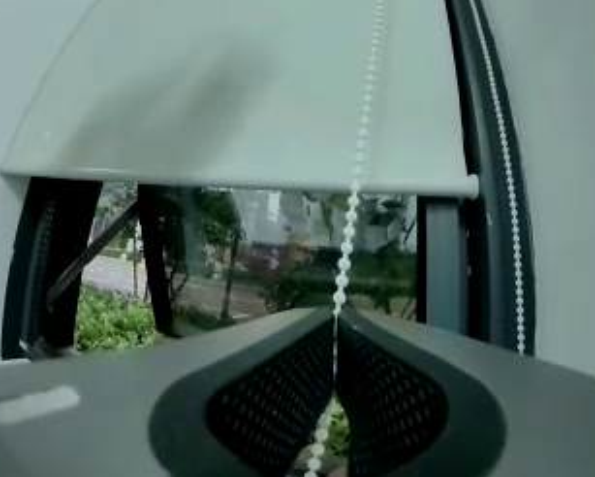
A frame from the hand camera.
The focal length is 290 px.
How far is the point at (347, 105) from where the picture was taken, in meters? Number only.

0.265

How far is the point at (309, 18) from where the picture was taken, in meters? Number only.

0.293

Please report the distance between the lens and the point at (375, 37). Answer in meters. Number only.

0.268

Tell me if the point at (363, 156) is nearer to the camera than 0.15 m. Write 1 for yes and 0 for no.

0

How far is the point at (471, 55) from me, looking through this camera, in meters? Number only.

0.216

